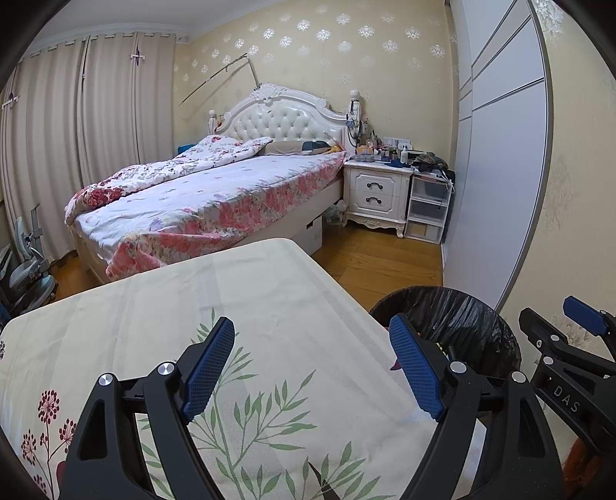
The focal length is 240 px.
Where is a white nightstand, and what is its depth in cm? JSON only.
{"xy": [375, 188], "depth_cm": 171.2}
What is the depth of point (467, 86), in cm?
95.3
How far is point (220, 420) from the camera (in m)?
0.15
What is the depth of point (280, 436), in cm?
14.6
